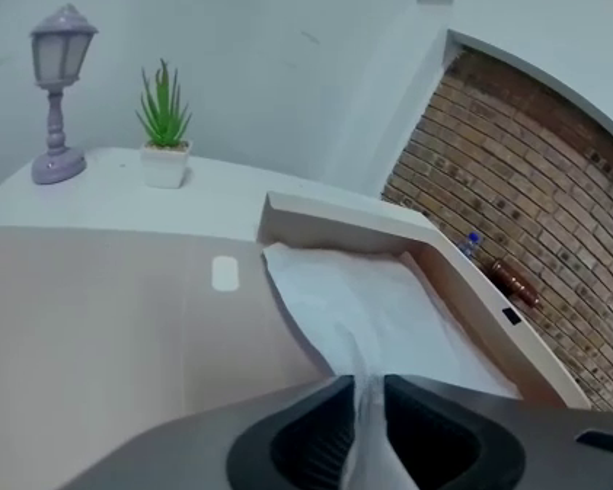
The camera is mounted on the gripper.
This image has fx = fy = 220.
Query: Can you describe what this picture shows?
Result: A dark gripper is holding part of a thin white sheet that lies in an open box on a table, with a small potted plant and a lantern-shaped ornament behind it.
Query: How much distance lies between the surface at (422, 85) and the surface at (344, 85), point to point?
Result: 0.323 metres
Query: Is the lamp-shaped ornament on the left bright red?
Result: No, it's pale purple.
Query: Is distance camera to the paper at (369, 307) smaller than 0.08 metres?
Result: no
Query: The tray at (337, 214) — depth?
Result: 0.195 metres
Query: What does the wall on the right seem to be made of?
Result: It seems to be made of brick.
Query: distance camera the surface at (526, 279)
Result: 0.610 metres
